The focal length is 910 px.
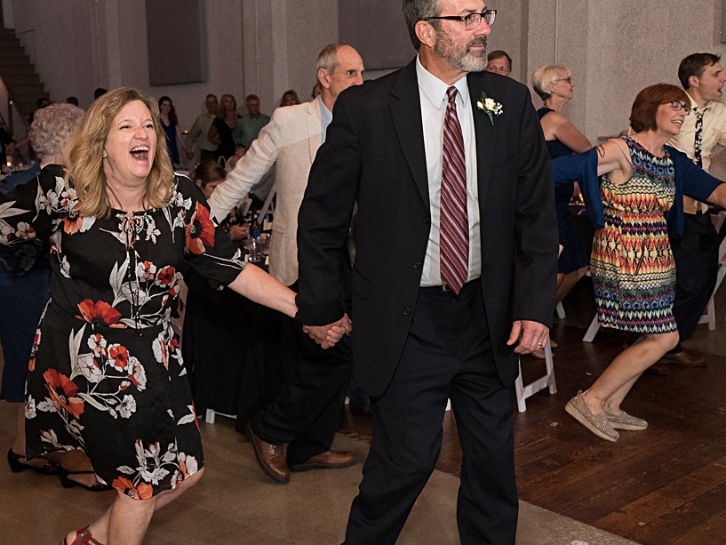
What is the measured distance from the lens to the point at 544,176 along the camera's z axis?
2.30 meters

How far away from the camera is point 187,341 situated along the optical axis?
161 inches

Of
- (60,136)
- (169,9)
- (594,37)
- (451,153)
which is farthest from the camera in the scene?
(169,9)

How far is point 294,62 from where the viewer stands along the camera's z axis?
11577 mm

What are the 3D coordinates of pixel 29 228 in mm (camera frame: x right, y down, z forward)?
(-883, -116, 2383)

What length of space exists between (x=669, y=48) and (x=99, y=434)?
21.8 feet

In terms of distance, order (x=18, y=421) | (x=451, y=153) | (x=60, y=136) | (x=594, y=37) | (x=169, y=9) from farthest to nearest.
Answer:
(x=169, y=9)
(x=594, y=37)
(x=18, y=421)
(x=60, y=136)
(x=451, y=153)

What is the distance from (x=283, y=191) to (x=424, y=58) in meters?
1.39

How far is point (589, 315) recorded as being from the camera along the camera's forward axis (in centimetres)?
638

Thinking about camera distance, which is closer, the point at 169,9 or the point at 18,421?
the point at 18,421

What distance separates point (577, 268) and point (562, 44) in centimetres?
364

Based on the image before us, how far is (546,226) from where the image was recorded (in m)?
2.29

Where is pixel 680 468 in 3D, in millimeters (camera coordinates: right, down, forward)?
(1228, 759, 3610)

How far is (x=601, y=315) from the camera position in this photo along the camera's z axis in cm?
393

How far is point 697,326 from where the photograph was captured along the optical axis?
229 inches

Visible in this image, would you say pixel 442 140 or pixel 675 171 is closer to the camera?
pixel 442 140

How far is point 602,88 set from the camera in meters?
8.16

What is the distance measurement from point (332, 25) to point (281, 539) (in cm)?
881

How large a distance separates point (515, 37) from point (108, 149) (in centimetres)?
723

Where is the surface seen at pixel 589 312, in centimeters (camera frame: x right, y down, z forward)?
(159, 28, 648)

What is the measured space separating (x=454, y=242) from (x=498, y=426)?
1.59ft

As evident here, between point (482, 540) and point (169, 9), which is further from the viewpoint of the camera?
point (169, 9)

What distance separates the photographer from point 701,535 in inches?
120
